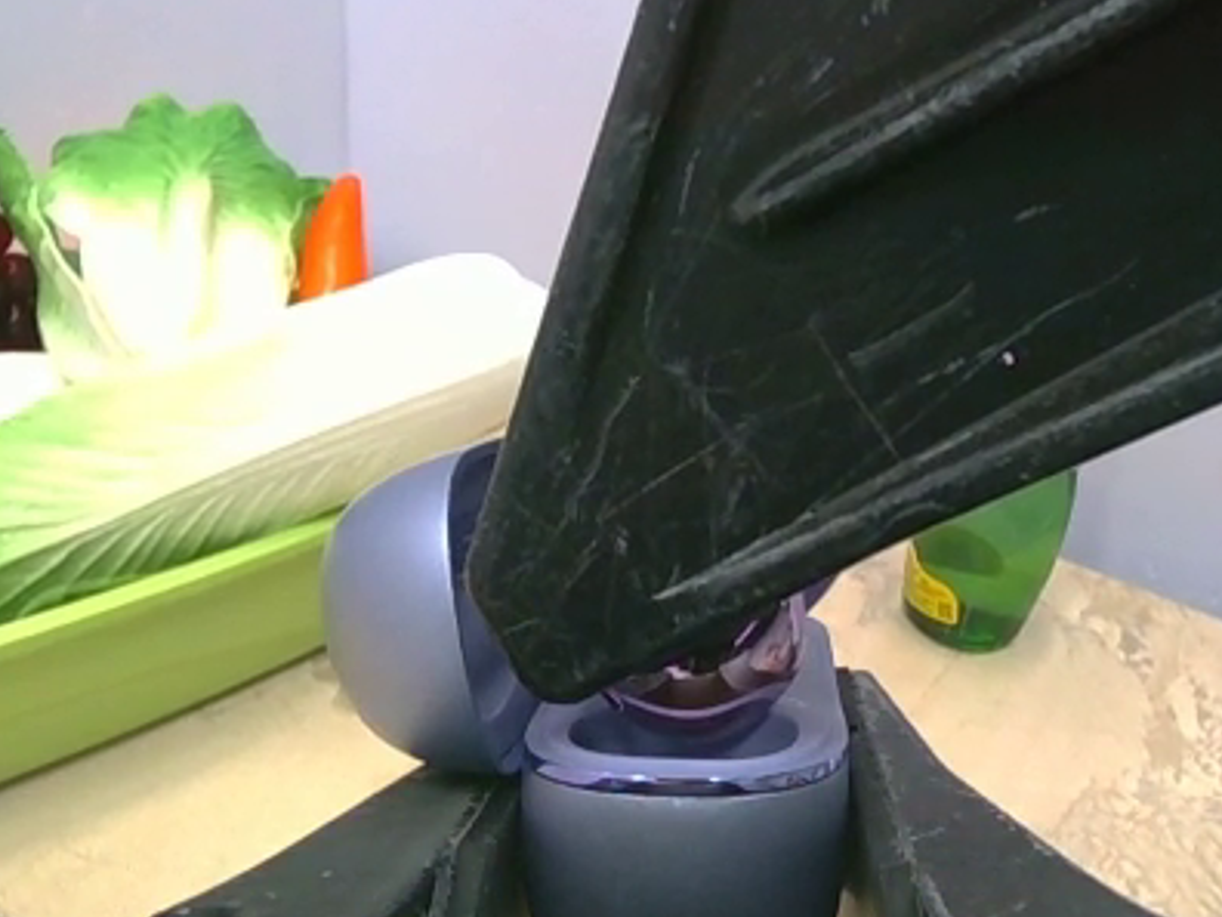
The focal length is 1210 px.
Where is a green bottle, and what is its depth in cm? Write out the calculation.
Location: (979, 569)
Endpoints: (907, 613), (1060, 547)
Span in pixels = √((1060 - 907)² + (613 - 547)²) = 167 px
True span ≈ 7.7 cm
Distance from the camera = focal length × true span / span in pixels = 1210 × 7.7 / 167 = 55.8 cm
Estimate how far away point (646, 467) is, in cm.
8.2
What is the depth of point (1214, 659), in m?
0.593
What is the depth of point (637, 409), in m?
0.081
